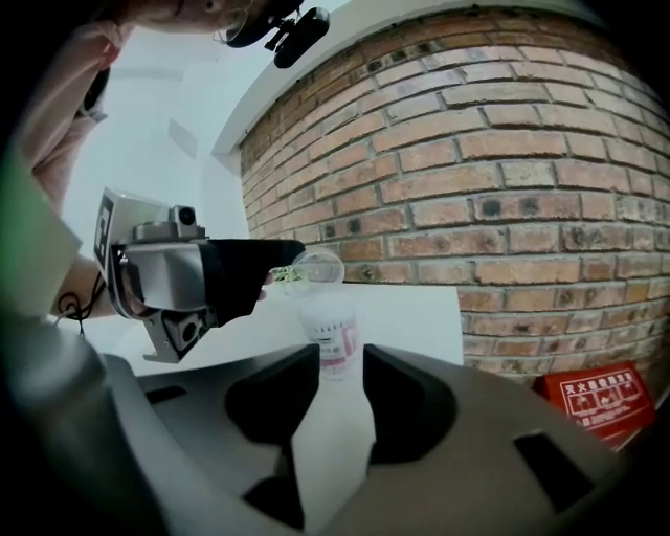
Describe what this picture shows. A wide-angle view from your gripper shows a clear cup with pink markings between its black fingers, another black-fingered gripper holding a clear container near it, a person at the upper left, and a brick wall with a red box at its base.
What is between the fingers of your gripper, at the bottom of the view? A clear cup with pink markings
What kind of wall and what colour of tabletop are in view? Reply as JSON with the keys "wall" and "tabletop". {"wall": "brick", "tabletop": "white"}
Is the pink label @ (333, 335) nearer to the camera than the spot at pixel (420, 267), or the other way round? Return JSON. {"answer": "pink label @ (333, 335)"}
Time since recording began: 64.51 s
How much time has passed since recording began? 64.51 s
